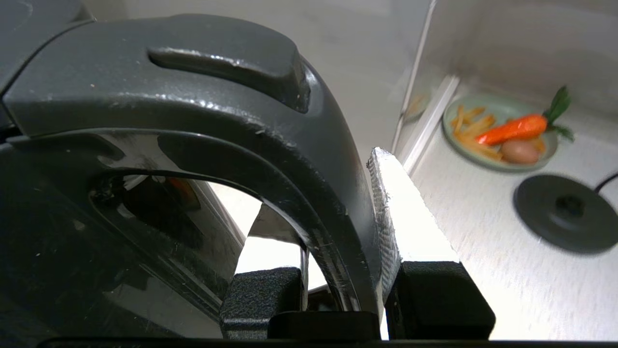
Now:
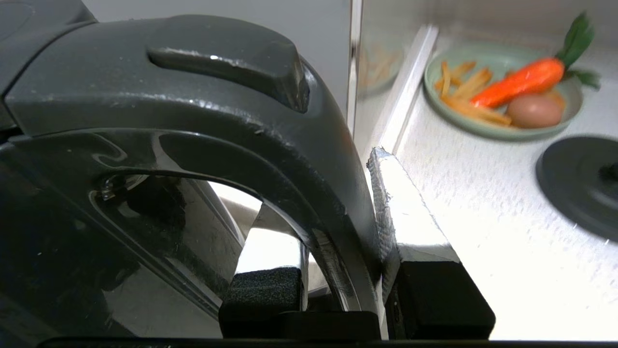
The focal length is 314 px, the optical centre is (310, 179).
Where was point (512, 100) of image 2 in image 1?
[505, 142]
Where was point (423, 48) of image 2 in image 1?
[446, 93]
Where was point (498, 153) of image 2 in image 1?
[489, 179]
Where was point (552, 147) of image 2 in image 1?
[528, 179]
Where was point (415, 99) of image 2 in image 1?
[434, 132]
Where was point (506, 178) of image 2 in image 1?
[491, 197]
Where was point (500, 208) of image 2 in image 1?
[483, 217]
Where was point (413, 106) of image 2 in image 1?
[432, 137]
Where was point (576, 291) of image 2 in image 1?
[522, 274]
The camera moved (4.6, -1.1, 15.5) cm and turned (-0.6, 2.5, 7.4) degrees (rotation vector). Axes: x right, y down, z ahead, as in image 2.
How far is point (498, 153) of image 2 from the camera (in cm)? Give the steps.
Same point in image 1: (489, 179)
Lens distortion: small
Corrected for the turn = (489, 179) rotated by (0.6, -2.5, -7.4) degrees = (470, 154)
Parallax in x = 470 - 498 = -28 px
Pixels from centre = 470 - 310 = 160 px
Depth = (focal length * move right - pixels from centre * move ahead) / parallax = (314 * 4.6 - 160 * 15.5) / (-28) = (1444.4 - 2480) / (-28) = -1035.6 / (-28) = 37.0 cm
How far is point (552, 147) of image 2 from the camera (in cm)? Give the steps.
Same point in image 1: (528, 179)
Lens distortion: small
Corrected for the turn = (528, 179) rotated by (0.6, -2.5, -7.4) degrees = (506, 149)
Parallax in x = 506 - 552 = -46 px
Pixels from centre = 506 - 310 = 196 px
Depth = (focal length * move right - pixels from centre * move ahead) / parallax = (314 * 4.6 - 196 * 15.5) / (-46) = (1444.4 - 3038) / (-46) = -1593.6 / (-46) = 34.6 cm
